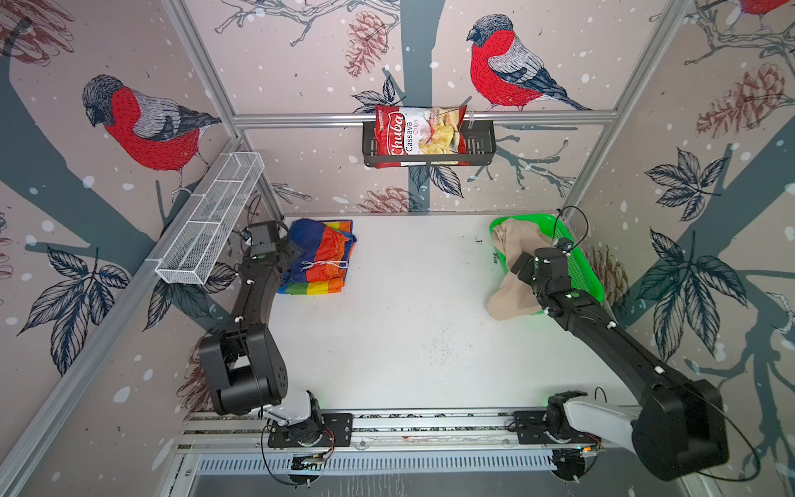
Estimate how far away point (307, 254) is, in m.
1.088
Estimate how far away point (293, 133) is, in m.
1.037
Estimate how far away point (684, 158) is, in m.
0.731
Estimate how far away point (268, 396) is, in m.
0.448
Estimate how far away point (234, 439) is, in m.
0.737
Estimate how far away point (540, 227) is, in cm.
108.1
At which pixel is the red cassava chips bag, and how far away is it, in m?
(399, 131), 0.910 m
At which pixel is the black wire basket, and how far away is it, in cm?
(481, 143), 97.2 cm
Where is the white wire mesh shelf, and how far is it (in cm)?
(196, 248), 73.4 cm
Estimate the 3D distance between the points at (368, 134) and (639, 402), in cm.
88.6
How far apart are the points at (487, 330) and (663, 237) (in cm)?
53.3
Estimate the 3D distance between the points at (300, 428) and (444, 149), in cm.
81.8
